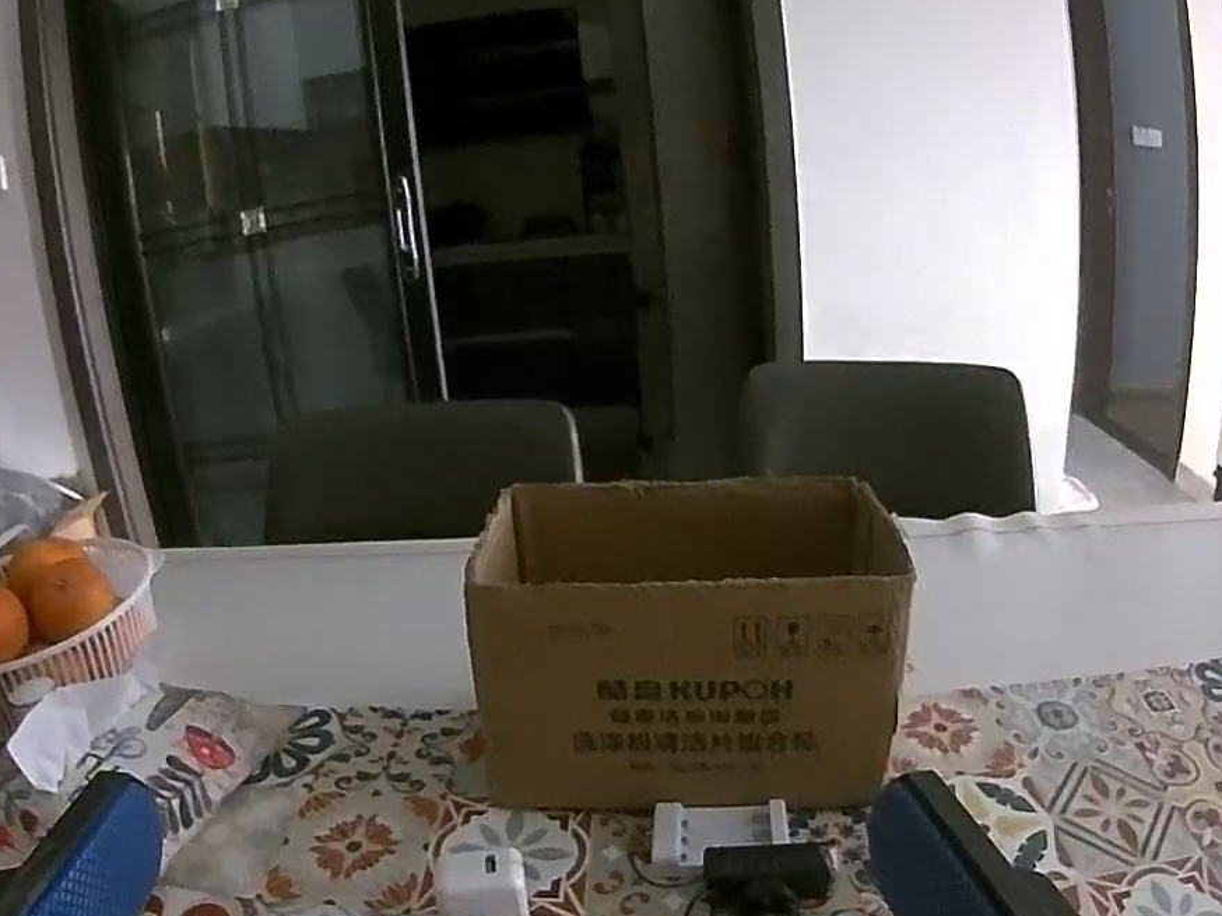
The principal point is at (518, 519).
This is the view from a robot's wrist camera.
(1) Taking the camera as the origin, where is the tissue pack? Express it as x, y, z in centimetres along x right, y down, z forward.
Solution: [-23.0, 12.8, 47.5]
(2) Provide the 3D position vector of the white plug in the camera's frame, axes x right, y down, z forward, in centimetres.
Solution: [-1.5, 16.6, 39.0]
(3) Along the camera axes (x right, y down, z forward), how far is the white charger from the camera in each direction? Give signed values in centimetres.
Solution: [11.3, 16.4, 44.9]
